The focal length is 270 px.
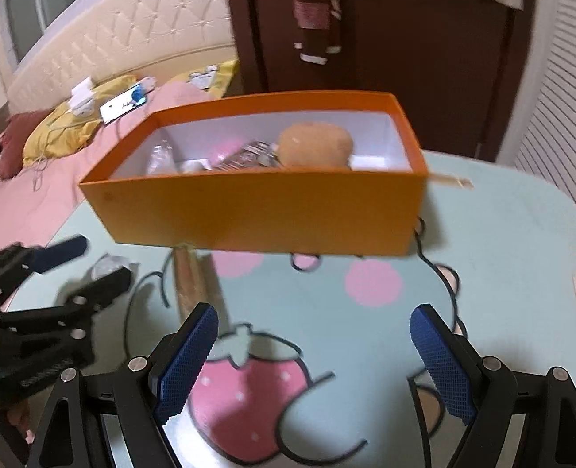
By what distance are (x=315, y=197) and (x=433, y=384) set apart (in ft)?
0.374

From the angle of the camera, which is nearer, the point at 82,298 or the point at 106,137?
the point at 82,298

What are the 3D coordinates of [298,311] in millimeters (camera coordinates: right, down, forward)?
(6, 43, 148)

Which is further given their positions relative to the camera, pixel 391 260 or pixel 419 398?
pixel 391 260

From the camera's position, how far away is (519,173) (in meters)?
0.207

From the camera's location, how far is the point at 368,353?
4.97 inches

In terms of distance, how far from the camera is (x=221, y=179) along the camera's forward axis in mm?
137

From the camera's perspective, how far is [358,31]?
51.8 cm

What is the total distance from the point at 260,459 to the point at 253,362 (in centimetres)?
5.2

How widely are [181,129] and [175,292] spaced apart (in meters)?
0.178

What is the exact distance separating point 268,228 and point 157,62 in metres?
0.889

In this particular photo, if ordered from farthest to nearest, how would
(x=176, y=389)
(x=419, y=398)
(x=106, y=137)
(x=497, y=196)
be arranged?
1. (x=106, y=137)
2. (x=497, y=196)
3. (x=419, y=398)
4. (x=176, y=389)

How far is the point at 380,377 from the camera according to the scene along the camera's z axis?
0.116 m

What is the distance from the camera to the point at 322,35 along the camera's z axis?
19.78 inches

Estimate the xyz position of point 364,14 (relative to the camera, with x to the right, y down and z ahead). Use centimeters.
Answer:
(16.7, -52.4, 47.7)

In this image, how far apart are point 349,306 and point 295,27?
69.5 centimetres

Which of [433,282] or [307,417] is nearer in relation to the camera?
[307,417]

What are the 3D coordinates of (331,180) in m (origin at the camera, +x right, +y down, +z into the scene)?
(0.020, -0.025, 0.126)

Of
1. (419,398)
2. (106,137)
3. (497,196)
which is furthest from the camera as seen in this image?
(106,137)

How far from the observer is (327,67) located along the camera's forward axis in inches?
24.43

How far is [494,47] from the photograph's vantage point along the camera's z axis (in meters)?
0.409

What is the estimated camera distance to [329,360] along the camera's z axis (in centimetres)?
12.7

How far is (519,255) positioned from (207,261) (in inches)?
8.91
